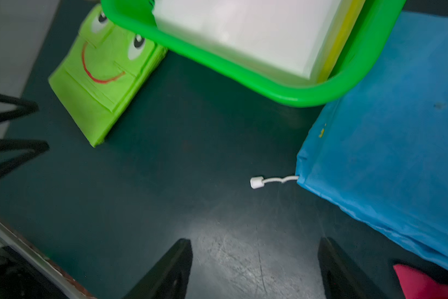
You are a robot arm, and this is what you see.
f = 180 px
The lateral shift required before the jaws line up with the green basket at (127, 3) is 17.5 cm to the left.
Measured left/right from the fingertips, the fabric at (401, 155) sits 16.1 cm to the right.
The fabric at (401, 155) sits 19.3 cm from the camera.
